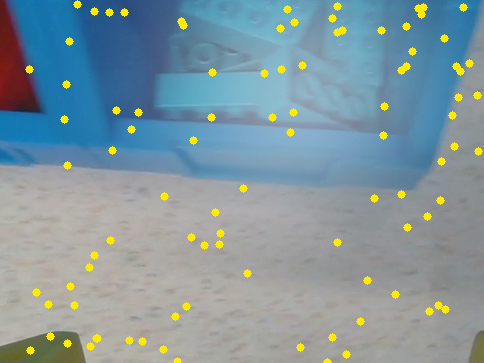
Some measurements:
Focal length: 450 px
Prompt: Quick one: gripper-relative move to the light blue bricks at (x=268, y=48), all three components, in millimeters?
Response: 3 to the left, then 36 up, then 166 forward

